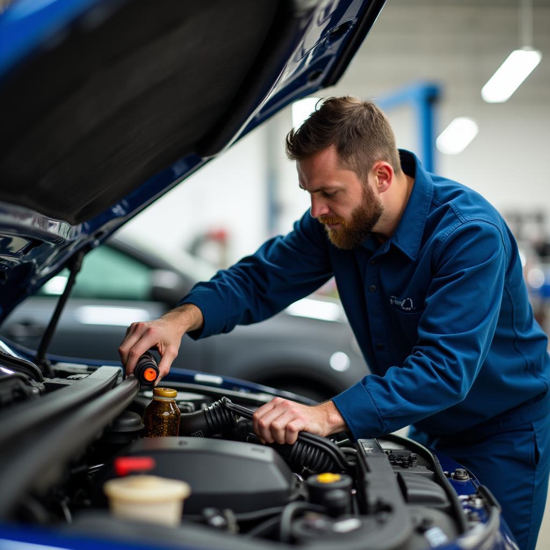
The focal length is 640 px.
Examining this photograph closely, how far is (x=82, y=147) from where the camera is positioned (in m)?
1.22

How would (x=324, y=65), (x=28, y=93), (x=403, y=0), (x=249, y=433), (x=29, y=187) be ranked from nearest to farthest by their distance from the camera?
(x=28, y=93) < (x=29, y=187) < (x=249, y=433) < (x=324, y=65) < (x=403, y=0)

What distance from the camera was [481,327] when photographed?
1436 mm

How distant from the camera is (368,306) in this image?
1811mm

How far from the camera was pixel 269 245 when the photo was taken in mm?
2076

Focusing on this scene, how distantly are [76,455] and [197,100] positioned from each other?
83 cm

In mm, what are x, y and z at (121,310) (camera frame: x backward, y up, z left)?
(-3516, -193, 844)

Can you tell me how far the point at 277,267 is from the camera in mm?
2006

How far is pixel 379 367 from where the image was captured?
1.84 meters

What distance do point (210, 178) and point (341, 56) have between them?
11.1m

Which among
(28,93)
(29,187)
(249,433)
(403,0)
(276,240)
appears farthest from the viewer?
(403,0)

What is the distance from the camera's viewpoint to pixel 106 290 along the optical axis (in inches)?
142

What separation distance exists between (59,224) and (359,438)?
855 millimetres

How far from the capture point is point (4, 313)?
177 centimetres

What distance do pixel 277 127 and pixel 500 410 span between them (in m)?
11.7

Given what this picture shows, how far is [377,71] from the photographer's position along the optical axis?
11.9 meters

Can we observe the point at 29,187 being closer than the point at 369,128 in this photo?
Yes

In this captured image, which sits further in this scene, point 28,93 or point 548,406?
point 548,406

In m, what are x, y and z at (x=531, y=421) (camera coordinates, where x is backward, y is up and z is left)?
(-1.73, -0.39, -0.69)

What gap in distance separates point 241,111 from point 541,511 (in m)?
1.30

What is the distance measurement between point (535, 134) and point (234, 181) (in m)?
6.19

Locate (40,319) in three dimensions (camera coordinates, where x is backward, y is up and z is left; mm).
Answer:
(-3414, -236, 1251)

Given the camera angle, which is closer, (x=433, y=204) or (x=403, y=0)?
(x=433, y=204)
